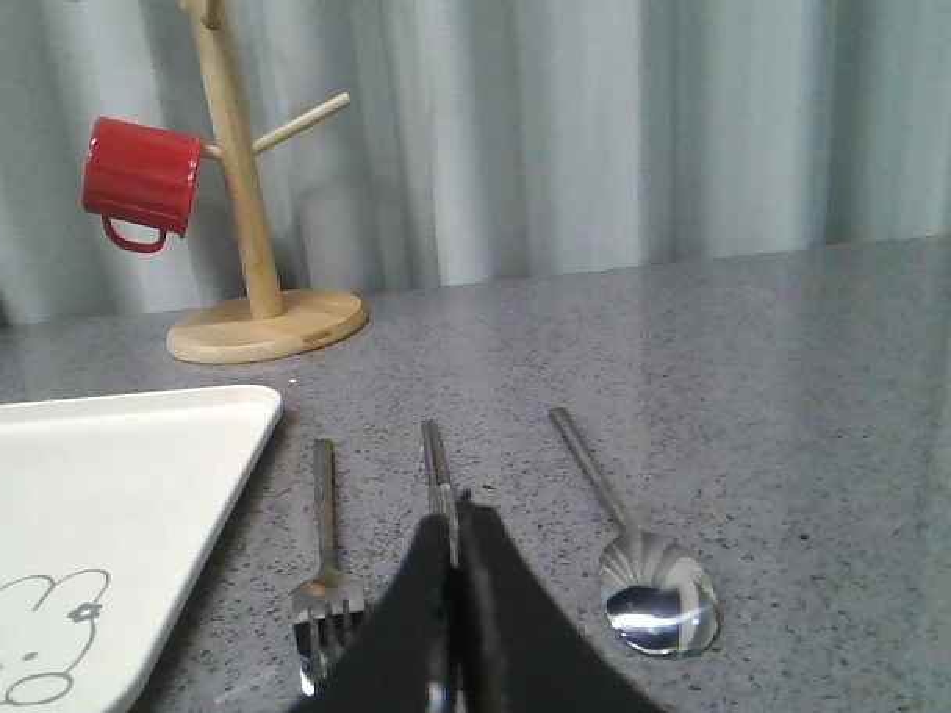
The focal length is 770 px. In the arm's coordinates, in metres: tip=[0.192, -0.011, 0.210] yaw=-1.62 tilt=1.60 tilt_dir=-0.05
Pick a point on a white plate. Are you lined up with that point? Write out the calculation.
White plate: at (91, 504)
Where the gripper would land if it went straight down: below the image
Offset right in the image ≈ -0.182 m
Offset up in the image ≈ 0.216 m
Image right, in the arm's axes = (cos(yaw), sin(yaw)) = (cos(-1.62), sin(-1.62)) = (-0.049, -0.999)
Image up, in the arm's axes = (-sin(yaw), cos(yaw)) = (0.999, -0.049)
Move = offset right × image right + offset up × image up = -0.182 × (-0.049, -0.999) + 0.216 × (0.999, -0.049) = (0.225, 0.171) m
Goal = tip + move = (0.192, -0.011) + (0.225, 0.171) = (0.417, 0.160) m
Length of the move = √(0.225² + 0.171²) = 0.283 m
Lined up (within 0.02 m)? 0.283 ≥ 0.02, so no
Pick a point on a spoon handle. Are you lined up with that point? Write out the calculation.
Spoon handle: at (560, 415)
Where the gripper would land if it went straight down: below the image
Offset right in the image ≈ 0.043 m
Offset up in the image ≈ 0.268 m
Image right, in the arm's axes = (cos(yaw), sin(yaw)) = (cos(-1.62), sin(-1.62)) = (-0.049, -0.999)
Image up, in the arm's axes = (-sin(yaw), cos(yaw)) = (0.999, -0.049)
Move = offset right × image right + offset up × image up = 0.043 × (-0.049, -0.999) + 0.268 × (0.999, -0.049) = (0.266, -0.056) m
Goal = tip + move = (0.192, -0.011) + (0.266, -0.056) = (0.458, -0.067) m
Length of the move = √(0.266² + (-0.056)²) = 0.272 m
Lined up (within 0.02 m)? 0.272 ≥ 0.02, so no
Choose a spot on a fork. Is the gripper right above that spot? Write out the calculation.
Fork: at (327, 602)
Where the gripper would land if it went straight down: below the image
Offset right in the image ≈ -0.054 m
Offset up in the image ≈ 0.112 m
Image right, in the arm's axes = (cos(yaw), sin(yaw)) = (cos(-1.62), sin(-1.62)) = (-0.049, -0.999)
Image up, in the arm's axes = (-sin(yaw), cos(yaw)) = (0.999, -0.049)
Move = offset right × image right + offset up × image up = -0.054 × (-0.049, -0.999) + 0.112 × (0.999, -0.049) = (0.115, 0.048) m
Goal = tip + move = (0.192, -0.011) + (0.115, 0.048) = (0.307, 0.037) m
Length of the move = √(0.115² + 0.048²) = 0.125 m
Lined up (within 0.02 m)? 0.125 ≥ 0.02, so no
